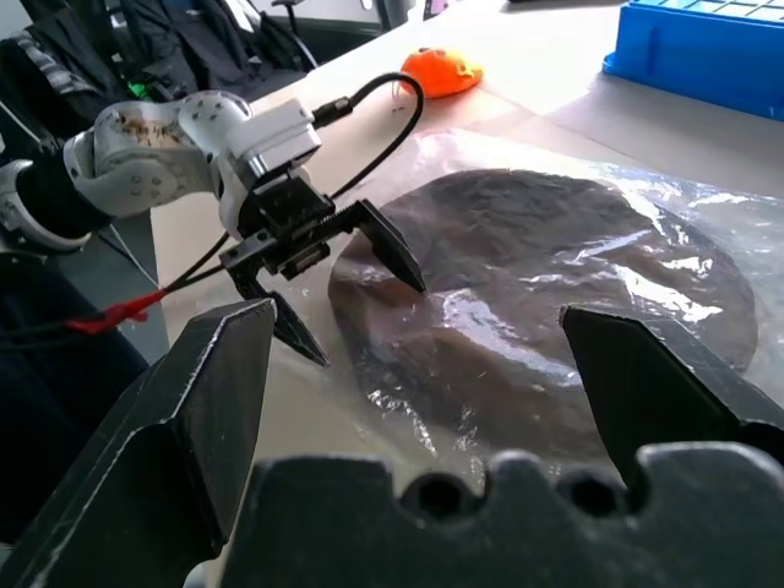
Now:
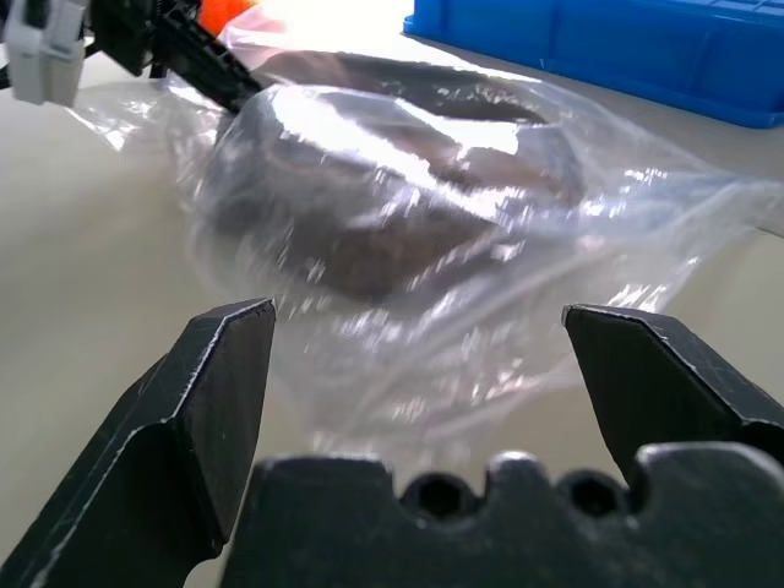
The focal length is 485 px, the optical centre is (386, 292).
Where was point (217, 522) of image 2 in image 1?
on the gripper
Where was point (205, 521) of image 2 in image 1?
on the gripper
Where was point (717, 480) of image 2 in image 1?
on the gripper
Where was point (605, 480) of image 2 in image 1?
on the gripper
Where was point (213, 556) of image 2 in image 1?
on the gripper
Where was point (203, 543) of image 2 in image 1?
on the gripper
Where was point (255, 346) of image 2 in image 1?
on the gripper
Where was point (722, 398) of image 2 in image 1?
on the gripper
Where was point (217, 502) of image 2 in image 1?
on the gripper
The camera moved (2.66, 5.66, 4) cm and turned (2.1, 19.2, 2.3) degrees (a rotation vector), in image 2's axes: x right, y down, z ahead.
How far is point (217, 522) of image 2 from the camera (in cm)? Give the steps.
Same point in image 1: it moves with the camera, so can't triangulate
Estimated depth: about 6.4 cm
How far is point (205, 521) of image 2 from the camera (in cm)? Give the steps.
Same point in image 1: it moves with the camera, so can't triangulate
Estimated depth: about 6.4 cm
